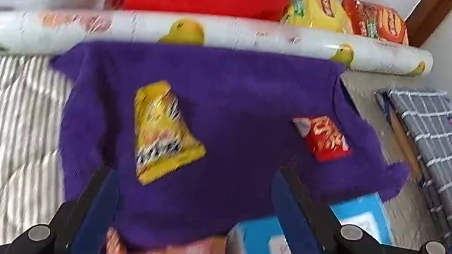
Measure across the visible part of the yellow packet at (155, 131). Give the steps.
Actual size ≈ 8.1 cm
Opposite edges: (136, 92), (174, 169)
Size in pixels = √((174 - 136)² + (169 - 92)²) = 86 px
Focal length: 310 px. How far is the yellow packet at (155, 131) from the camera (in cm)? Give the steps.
Distance = focal length × actual size / size in pixels = 310 × 8.1 / 86 = 29.2 cm
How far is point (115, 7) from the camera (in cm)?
39.9
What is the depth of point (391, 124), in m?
0.412
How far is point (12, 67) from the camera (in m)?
0.308
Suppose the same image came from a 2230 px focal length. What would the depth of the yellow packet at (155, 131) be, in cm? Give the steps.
Distance = focal length × actual size / size in pixels = 2230 × 8.1 / 86 = 210.0 cm
